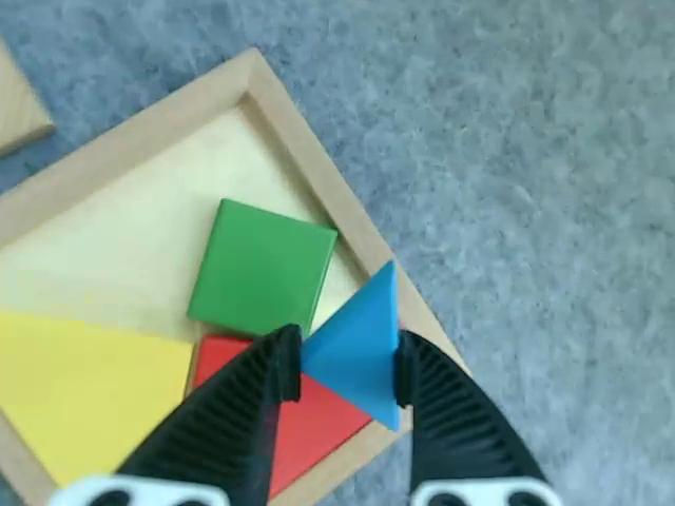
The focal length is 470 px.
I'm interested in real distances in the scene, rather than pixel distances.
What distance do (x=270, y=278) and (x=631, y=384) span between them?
0.435 ft

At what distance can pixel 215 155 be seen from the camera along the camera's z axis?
0.14 metres

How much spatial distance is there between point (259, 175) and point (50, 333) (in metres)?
0.07

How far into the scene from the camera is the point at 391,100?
0.16 m

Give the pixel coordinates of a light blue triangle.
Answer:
(359, 337)

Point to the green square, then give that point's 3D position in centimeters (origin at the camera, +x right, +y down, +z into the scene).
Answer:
[265,269], at (-2.5, 0.5, 13.8)

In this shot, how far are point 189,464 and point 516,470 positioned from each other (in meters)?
0.05

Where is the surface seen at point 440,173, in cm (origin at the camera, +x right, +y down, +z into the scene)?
(3.0, -2.7, 16.0)

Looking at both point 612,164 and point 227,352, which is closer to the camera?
point 227,352

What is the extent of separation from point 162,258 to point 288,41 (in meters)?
0.08

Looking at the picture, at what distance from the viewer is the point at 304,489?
0.14 meters

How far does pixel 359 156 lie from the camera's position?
0.16 metres

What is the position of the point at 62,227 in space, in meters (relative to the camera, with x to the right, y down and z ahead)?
(-0.081, -0.007, 0.135)

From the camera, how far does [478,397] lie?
0.10 m

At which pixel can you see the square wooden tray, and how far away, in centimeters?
(280, 111), 14.2 centimeters

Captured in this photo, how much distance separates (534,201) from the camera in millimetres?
166

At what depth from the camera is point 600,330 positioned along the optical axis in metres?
0.17

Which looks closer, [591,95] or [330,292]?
[330,292]

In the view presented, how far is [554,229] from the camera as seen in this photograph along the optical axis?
0.548ft
